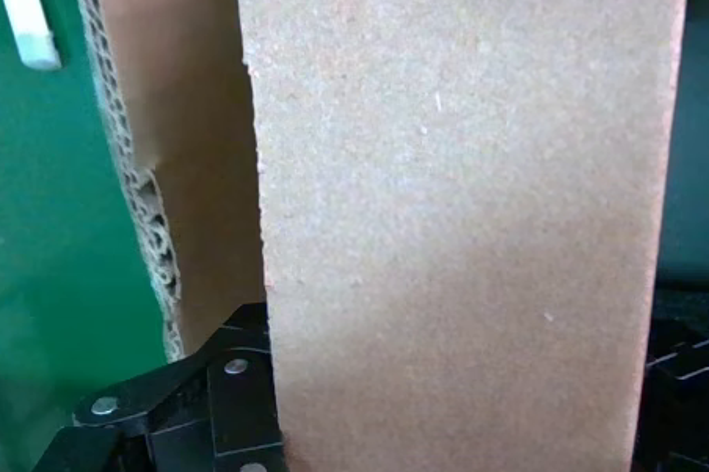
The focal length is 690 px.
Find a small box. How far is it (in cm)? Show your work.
Pixel: (465, 176)
Edges: (262, 229), (659, 229)
Span in the image = 659 - 262 = 397 px
True span: about 5.8 cm
Distance from the camera = focal length * true span / span in the image = 690 * 5.8 / 397 = 10.1 cm
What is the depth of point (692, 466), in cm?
9.9
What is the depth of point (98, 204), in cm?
118.7
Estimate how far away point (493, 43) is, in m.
0.092
